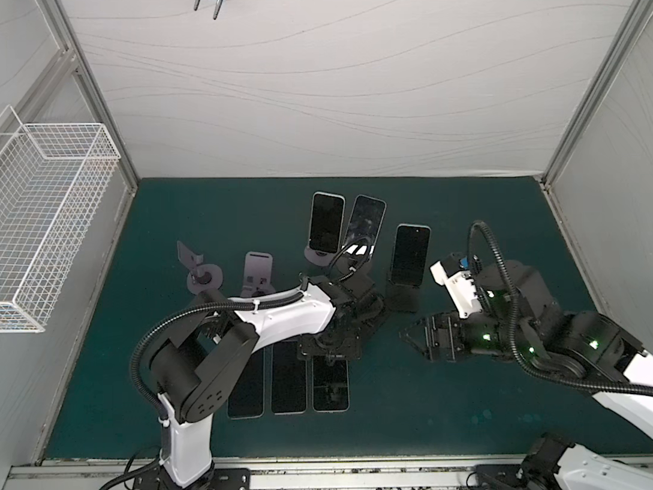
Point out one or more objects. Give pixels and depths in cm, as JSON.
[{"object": "purple phone on front stand", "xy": [288, 375], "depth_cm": 87.0}, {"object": "teal phone on black stand", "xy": [412, 245], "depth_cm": 92.2}, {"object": "black folding phone stand", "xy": [362, 330], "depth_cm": 91.9}, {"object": "aluminium base rail", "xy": [283, 489], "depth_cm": 76.5}]
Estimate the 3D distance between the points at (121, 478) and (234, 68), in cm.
81.6
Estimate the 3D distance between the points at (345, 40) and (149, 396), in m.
0.776
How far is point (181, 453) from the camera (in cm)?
57.6
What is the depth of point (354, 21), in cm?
92.2
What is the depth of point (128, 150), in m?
1.183
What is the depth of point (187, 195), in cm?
121.8
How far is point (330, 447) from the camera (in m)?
0.808
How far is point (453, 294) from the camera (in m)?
0.628
